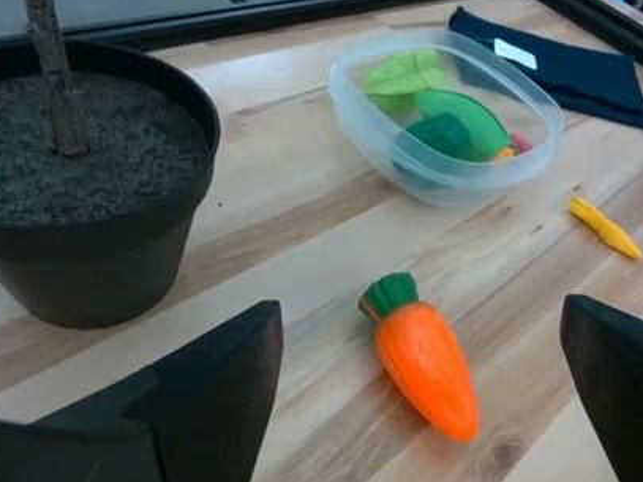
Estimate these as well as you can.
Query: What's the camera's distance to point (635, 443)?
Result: About 0.077 m.
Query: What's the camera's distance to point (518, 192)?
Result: About 0.402 m.
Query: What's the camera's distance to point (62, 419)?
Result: About 0.064 m.
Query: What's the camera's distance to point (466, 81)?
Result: About 0.493 m.
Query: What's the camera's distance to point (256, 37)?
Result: About 0.480 m.
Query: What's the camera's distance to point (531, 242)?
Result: About 0.366 m.
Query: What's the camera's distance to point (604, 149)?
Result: About 0.469 m.
